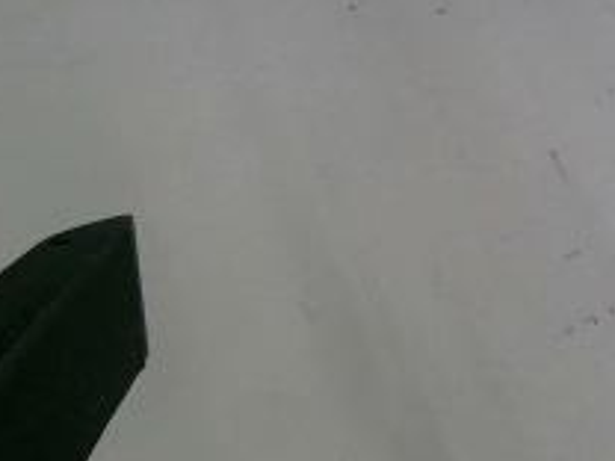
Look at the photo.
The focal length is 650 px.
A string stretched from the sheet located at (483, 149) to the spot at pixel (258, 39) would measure 113 millimeters.
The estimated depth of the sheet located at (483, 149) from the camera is 275 millimeters.
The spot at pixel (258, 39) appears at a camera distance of 294 millimeters.
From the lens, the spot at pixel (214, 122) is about 285 millimeters away.
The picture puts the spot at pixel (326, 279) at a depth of 265 millimeters.
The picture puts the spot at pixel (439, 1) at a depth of 293 millimeters.
